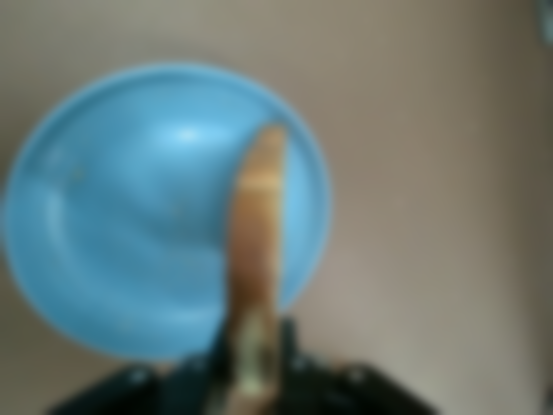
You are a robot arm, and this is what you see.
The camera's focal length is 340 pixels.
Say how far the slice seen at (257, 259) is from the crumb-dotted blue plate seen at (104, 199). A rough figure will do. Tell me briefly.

Approximately 137 mm.

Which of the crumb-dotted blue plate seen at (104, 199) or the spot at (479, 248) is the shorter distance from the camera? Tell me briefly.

the crumb-dotted blue plate seen at (104, 199)

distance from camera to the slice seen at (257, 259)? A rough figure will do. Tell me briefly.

The slice seen at (257, 259) sits about 115 mm away.

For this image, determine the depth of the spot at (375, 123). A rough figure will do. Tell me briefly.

275 mm from the camera.

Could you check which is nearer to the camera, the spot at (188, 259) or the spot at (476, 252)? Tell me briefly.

The spot at (188, 259) is the nearer one.

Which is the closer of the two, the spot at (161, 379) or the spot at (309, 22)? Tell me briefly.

The spot at (161, 379) is the nearer one.

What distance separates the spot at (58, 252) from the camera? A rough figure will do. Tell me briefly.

Roughly 201 mm from the viewpoint.

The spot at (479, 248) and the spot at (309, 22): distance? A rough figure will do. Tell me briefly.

322 mm

